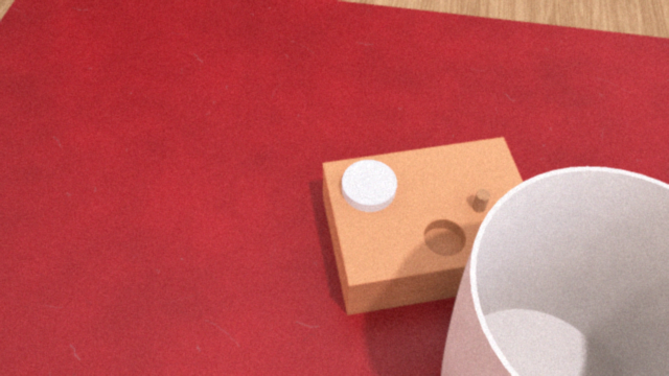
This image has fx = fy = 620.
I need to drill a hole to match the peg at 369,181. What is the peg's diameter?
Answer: Around 0.025 m
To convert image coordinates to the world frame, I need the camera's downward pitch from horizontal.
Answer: Around 56°
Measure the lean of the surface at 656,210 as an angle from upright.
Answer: Around 1°
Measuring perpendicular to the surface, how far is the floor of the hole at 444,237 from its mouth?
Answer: Around 0.008 m
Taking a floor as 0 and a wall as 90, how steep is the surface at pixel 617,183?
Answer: Around 89°
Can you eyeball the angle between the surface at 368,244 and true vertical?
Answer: Around 90°
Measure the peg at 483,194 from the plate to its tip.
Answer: Around 0.010 m
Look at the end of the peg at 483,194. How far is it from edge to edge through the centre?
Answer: Around 0.006 m
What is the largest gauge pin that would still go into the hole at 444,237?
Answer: Around 0.019 m
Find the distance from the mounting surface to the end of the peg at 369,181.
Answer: Around 0.006 m
